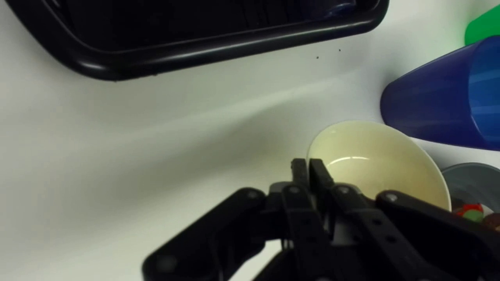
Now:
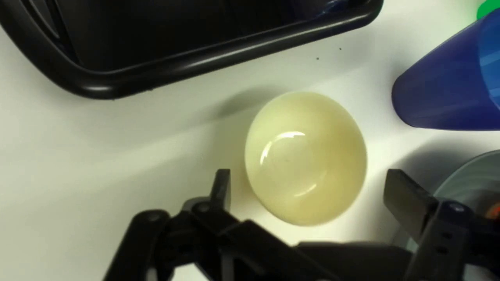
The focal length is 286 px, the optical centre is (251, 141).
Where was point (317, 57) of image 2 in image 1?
[317, 56]
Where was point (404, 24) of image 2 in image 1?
[400, 33]
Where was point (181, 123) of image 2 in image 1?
[178, 109]
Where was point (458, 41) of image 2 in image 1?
[450, 60]
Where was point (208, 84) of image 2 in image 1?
[209, 71]
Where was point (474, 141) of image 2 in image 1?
[445, 151]
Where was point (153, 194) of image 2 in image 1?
[145, 178]
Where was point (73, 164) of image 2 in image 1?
[64, 141]
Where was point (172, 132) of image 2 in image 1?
[168, 117]
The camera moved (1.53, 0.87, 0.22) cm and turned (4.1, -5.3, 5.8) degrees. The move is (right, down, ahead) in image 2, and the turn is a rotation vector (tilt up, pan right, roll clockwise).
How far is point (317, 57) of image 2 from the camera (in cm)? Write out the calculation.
Match in image 1: (317, 56)
Lens distortion: small
Without the rotation = (317, 56) rotated by (-4.1, 5.3, -5.8) degrees = (336, 68)
Parallax in x = 336 - 317 = 19 px
Pixels from centre = 336 - 251 = 85 px
Depth = (focal length * move right - pixels from centre * move ahead) / parallax = (286 * 1.53 - 85 * 0.22) / 19 = (437.58 - 18.7) / 19 = 418.88 / 19 = 22.0 cm
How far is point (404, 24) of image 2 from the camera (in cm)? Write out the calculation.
Match in image 1: (400, 33)
Lens distortion: small
Without the rotation = (400, 33) rotated by (-4.1, 5.3, -5.8) degrees = (420, 35)
Parallax in x = 420 - 404 = 16 px
Pixels from centre = 420 - 251 = 169 px
Depth = (focal length * move right - pixels from centre * move ahead) / parallax = (286 * 1.53 - 169 * 0.22) / 16 = (437.58 - 37.18) / 16 = 400.4 / 16 = 25.0 cm
